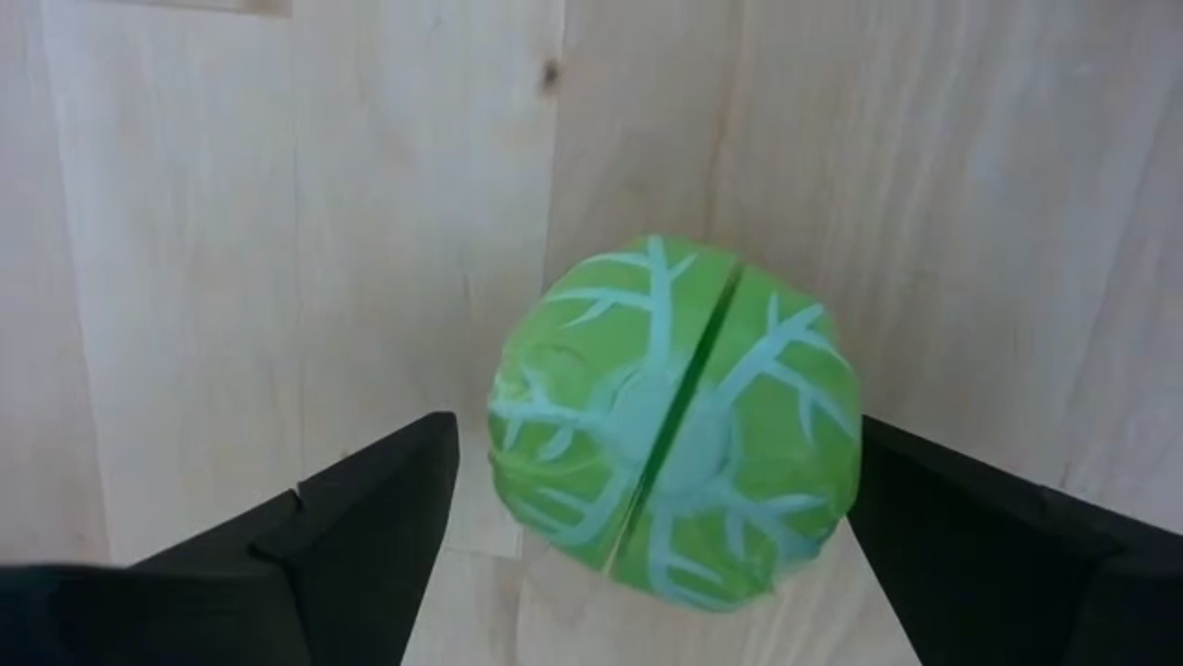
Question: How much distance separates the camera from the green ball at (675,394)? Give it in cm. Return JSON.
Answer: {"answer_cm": 6.5}

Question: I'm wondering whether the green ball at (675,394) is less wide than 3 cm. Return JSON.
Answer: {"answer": false}

